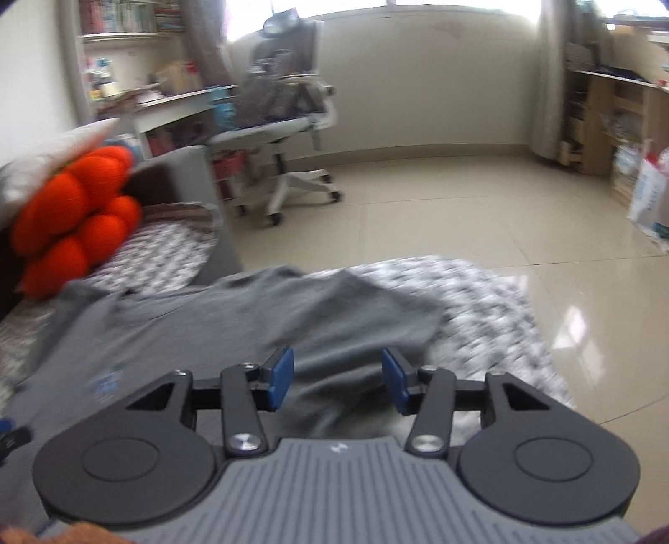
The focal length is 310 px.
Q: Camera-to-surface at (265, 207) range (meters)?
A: 1.65 metres
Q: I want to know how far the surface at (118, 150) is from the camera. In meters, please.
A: 0.58 metres
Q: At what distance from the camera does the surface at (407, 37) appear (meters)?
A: 1.51 metres
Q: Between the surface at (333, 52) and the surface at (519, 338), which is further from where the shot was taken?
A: the surface at (333, 52)
